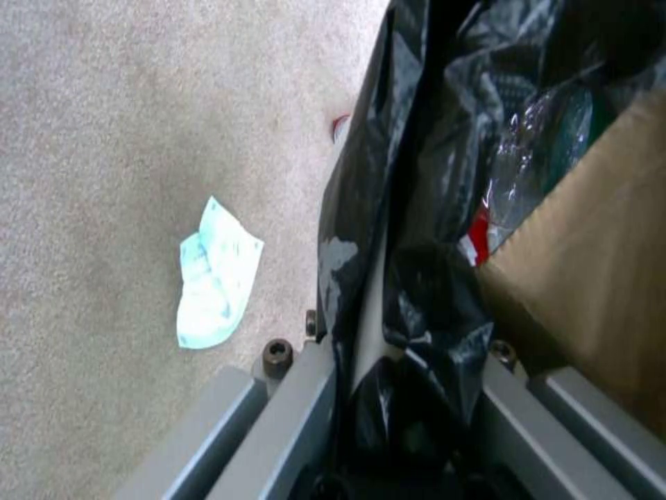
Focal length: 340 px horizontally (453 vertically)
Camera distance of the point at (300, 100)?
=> ~0.533 m
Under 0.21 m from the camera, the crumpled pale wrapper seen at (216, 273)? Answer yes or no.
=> no
